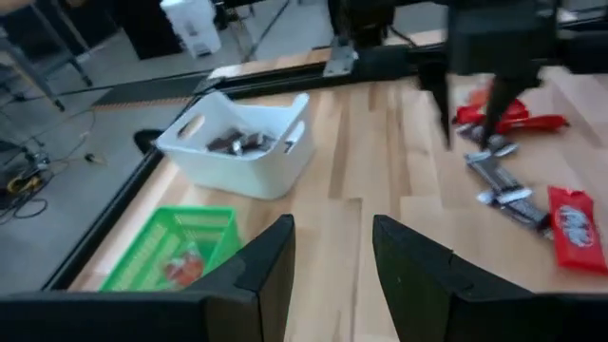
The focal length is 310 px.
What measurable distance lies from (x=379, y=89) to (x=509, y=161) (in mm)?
249

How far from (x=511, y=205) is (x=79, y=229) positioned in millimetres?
2249

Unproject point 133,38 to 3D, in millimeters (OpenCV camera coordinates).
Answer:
(-2222, -1737, 3909)

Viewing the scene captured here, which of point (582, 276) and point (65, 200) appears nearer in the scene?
point (582, 276)

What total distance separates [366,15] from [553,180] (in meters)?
0.34

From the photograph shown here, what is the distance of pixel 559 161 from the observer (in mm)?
336

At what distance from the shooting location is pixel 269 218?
385 mm

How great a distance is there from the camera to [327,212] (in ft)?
1.21

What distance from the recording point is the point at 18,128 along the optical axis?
325.0 centimetres

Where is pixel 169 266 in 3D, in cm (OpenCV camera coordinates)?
(-15.0, 10.1, 33.4)

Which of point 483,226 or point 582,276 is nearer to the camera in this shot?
point 582,276

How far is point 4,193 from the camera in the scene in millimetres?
2348

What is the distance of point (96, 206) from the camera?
78.21 inches

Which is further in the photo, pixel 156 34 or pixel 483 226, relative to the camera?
pixel 156 34

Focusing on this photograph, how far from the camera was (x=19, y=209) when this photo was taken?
2.19 m

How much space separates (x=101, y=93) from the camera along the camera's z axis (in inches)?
139.23

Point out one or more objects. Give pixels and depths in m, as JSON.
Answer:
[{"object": "white bin", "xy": [238, 142], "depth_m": 0.482}]

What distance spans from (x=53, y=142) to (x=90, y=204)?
55.34 inches
